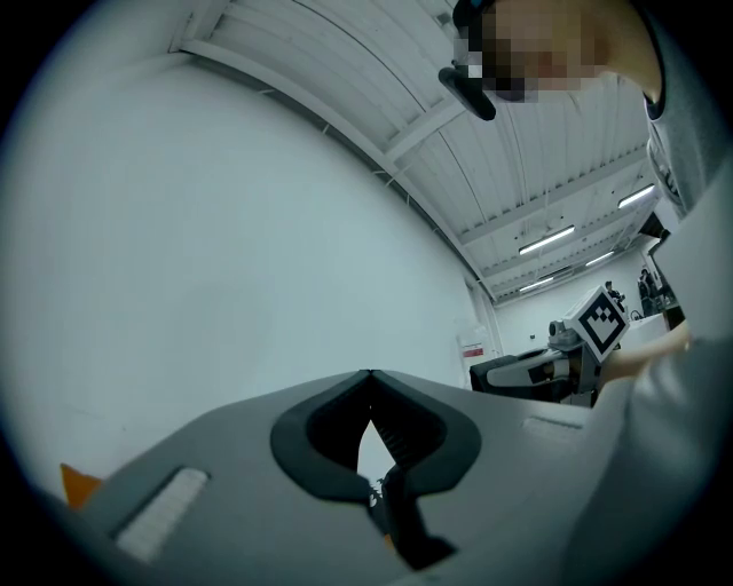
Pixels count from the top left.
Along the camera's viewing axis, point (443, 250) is 2.24 m out.
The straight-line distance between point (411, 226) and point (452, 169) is 0.79 m.
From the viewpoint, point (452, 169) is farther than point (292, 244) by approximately 0.90 m.
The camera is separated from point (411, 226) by 1.60 m.
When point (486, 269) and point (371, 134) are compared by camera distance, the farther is point (486, 269).
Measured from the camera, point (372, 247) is 0.95 m away.
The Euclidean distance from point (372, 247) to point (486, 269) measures 3.69 m.
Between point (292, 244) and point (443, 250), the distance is 2.16 m.
